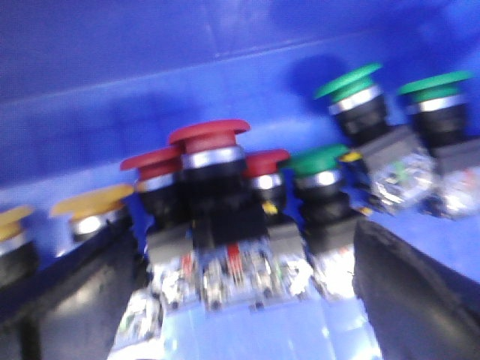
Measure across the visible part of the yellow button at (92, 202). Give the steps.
Actual span ≈ 1.1 cm
Endpoints: (89, 191), (95, 214)
Apparent span = √((95 − 89)² + (214 − 191)²) = 24 px
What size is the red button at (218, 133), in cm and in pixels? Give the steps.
Actual span ≈ 3.6 cm
Endpoints: (170, 143), (249, 128)
Apparent span = √((249 − 170)² + (143 − 128)²) = 80 px
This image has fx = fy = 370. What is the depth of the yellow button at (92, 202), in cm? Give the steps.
Depth = focal length × actual span / apparent span = 370 × 1.1 / 24 = 17.0 cm
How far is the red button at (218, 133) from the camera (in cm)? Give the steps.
Depth = focal length × actual span / apparent span = 370 × 3.6 / 80 = 16.6 cm
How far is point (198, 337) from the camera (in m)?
0.205
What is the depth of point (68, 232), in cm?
19.2
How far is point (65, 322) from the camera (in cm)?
7.2
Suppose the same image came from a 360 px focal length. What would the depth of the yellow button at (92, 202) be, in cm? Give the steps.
Depth = focal length × actual span / apparent span = 360 × 1.1 / 24 = 16.5 cm
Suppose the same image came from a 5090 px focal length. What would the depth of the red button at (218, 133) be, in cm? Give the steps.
Depth = focal length × actual span / apparent span = 5090 × 3.6 / 80 = 229.1 cm
